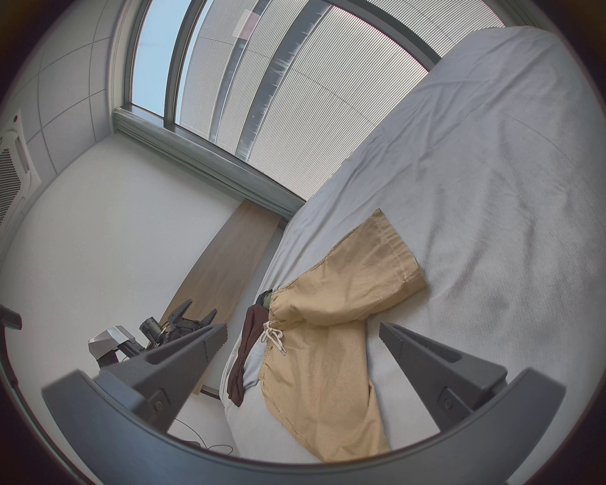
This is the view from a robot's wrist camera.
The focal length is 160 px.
is the surface at (270, 177) further away than 270 centimetres from cam Nope
Find the depth of the surface at (300, 318). About 35.7 centimetres
which one closer to camera, the surface at (392, 280) or the surface at (295, 384)? The surface at (392, 280)
What's the camera's distance to the surface at (417, 183)? About 27.4 centimetres
Guess how far the surface at (186, 178) is from the lens. About 130.0 centimetres
What distance is the surface at (299, 379) from the camera at? About 26.6 centimetres
